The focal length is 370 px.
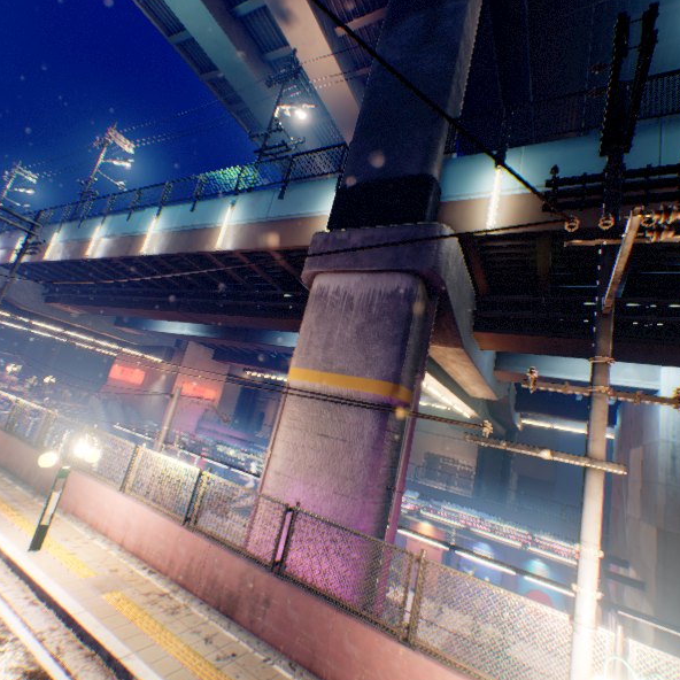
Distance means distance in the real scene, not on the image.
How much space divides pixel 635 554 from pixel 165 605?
57.8 feet

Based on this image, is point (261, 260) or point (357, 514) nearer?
point (357, 514)

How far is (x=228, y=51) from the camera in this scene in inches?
842

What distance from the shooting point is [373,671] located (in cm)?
548

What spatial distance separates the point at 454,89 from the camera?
428 inches

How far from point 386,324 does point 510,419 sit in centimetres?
2105

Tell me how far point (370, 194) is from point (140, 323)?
27.6 metres

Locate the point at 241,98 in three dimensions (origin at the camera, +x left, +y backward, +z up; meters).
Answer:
(6.51, -24.48, 16.07)

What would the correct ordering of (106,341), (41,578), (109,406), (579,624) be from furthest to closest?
1. (109,406)
2. (106,341)
3. (41,578)
4. (579,624)

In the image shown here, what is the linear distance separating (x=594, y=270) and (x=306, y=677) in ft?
36.8

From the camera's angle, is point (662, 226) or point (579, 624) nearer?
point (662, 226)

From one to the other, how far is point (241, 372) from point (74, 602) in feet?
135

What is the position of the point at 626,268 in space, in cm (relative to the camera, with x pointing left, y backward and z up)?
(-717, -907, 180)

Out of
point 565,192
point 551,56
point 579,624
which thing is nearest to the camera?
point 579,624

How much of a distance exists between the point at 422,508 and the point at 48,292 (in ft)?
103

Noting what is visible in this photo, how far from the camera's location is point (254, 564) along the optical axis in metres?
7.03

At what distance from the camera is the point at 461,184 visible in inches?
396

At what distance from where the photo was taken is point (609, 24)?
58.3ft

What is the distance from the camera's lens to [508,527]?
18769mm

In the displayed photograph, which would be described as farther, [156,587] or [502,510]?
[502,510]

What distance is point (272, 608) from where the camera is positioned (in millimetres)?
6533

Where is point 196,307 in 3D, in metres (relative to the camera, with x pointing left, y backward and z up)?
(7.58, -19.64, 1.74)

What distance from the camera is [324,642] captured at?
19.5 feet
